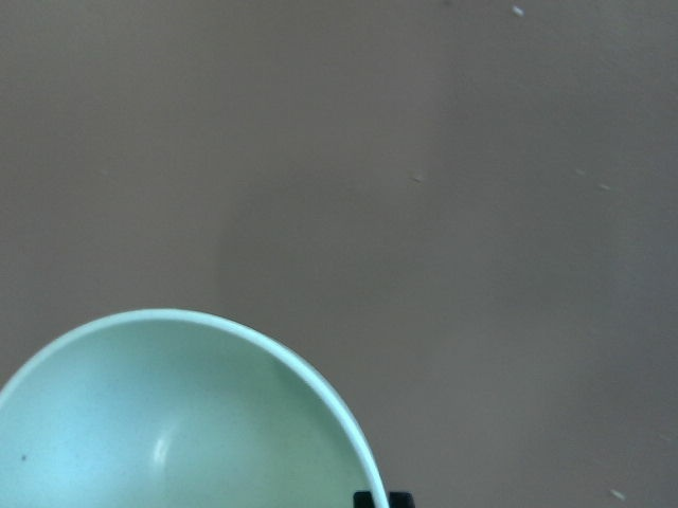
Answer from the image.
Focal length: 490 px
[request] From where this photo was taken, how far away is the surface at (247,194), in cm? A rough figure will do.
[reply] I'd say 33 centimetres.
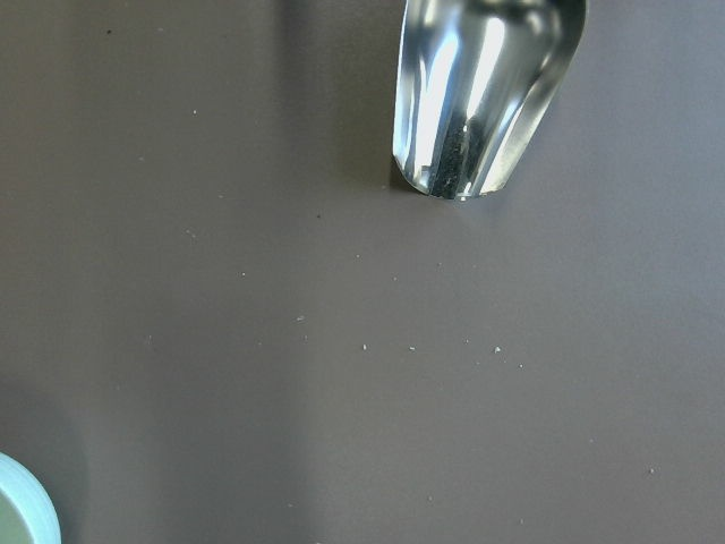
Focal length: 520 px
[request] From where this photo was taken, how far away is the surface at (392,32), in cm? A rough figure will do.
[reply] I'd say 31 centimetres.
